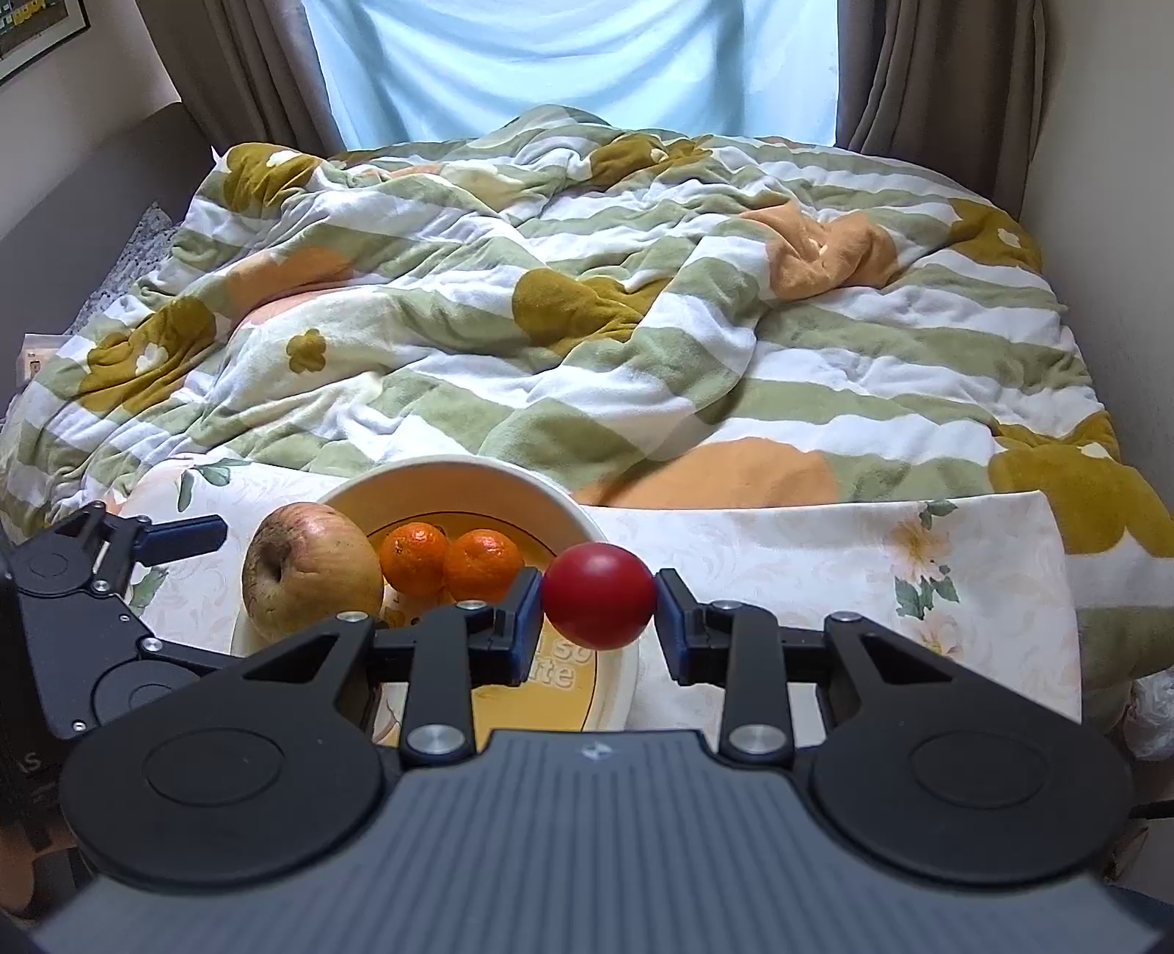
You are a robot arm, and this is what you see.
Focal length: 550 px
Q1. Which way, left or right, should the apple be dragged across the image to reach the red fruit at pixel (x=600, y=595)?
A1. Right

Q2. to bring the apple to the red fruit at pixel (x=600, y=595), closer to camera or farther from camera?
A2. Closer

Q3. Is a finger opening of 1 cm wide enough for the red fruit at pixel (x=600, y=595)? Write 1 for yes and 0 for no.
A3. 0

